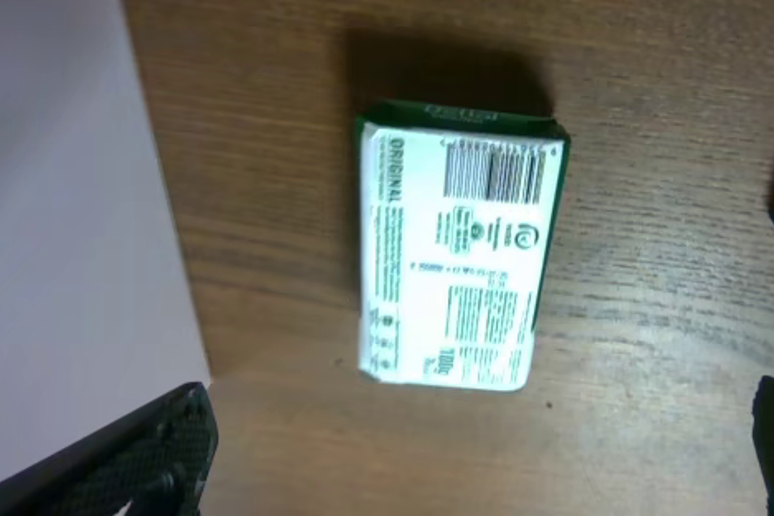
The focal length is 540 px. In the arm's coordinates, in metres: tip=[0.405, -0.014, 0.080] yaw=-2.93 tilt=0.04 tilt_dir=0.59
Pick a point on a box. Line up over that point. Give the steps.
Box: pixel (462, 166)
Where the gripper would land: (478, 249)
Error right in the image ≈ -0.005 m
Error up in the image ≈ 0.025 m
Image right, in the arm's axes = (cos(yaw), sin(yaw)) = (cos(-2.93), sin(-2.93)) = (-0.978, -0.210)
Image up, in the arm's axes = (-sin(yaw), cos(yaw)) = (0.210, -0.978)
Move = error right × image right + error up × image up = -0.005 × (-0.978, -0.210) + 0.025 × (0.210, -0.978) = (0.010, -0.023) m
New position = tip + move = (0.405, -0.014) + (0.010, -0.023) = (0.415, -0.037) m
Length of the move = √(0.010² + (-0.023)²) = 0.025 m
Lined up before the move (within 0.02 m)? 0.025 ≥ 0.02, so no
